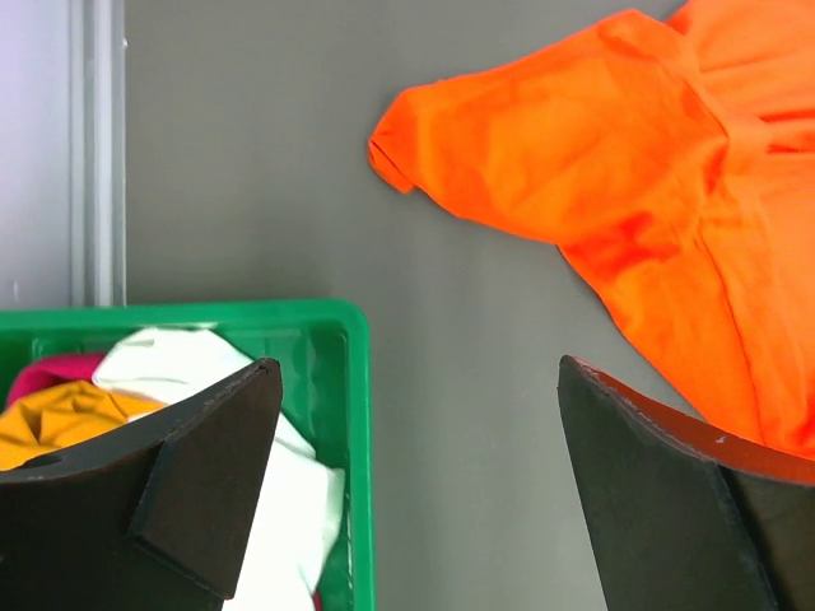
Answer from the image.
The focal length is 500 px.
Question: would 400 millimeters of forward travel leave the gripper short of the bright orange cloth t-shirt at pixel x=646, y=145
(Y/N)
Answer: N.

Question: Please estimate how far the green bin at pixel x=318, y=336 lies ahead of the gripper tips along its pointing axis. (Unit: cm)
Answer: The axial distance from the jaws to the green bin at pixel x=318, y=336 is 11.9 centimeters.

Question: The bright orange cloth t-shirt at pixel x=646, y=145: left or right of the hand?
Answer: For alignment with the bright orange cloth t-shirt at pixel x=646, y=145, the direction of travel is right.

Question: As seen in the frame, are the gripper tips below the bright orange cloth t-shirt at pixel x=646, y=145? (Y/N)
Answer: Y.

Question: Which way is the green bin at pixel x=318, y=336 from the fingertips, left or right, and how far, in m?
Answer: Laterally, the green bin at pixel x=318, y=336 lies away from the gripper tips by 0.067 meters to the left.

